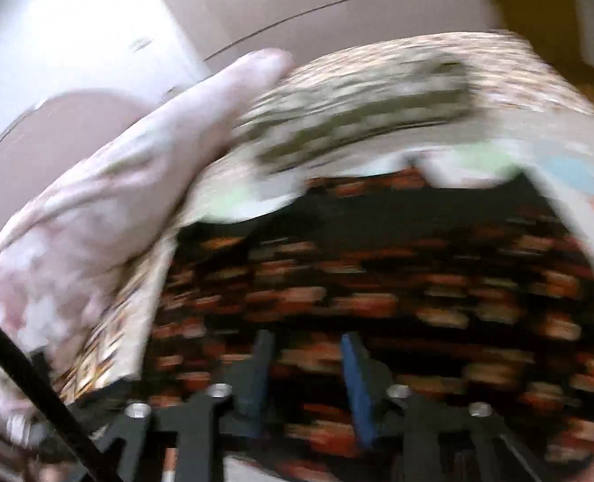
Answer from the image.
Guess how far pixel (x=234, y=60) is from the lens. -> 181.6 cm.
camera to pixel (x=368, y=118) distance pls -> 38.0 cm.
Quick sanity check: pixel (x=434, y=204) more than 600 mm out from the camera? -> No.
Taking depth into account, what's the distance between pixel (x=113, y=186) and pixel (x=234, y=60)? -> 192.8 cm.
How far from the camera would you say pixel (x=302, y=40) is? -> 159.0 cm.
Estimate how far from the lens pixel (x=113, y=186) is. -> 44.4 cm.
